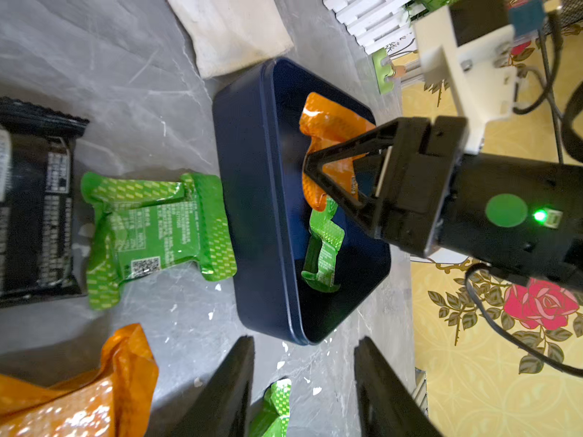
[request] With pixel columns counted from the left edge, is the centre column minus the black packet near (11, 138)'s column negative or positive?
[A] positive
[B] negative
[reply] A
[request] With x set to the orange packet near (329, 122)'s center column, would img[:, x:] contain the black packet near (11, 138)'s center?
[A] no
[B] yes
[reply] A
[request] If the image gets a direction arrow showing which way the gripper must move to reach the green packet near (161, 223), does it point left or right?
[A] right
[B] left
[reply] B
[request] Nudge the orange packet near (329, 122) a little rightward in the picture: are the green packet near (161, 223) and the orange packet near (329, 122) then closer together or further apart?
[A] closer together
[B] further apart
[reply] B
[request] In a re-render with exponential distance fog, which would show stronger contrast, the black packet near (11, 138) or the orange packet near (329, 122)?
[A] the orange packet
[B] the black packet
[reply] B
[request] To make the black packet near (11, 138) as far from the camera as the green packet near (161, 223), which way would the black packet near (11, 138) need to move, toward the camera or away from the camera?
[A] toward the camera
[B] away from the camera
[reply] B
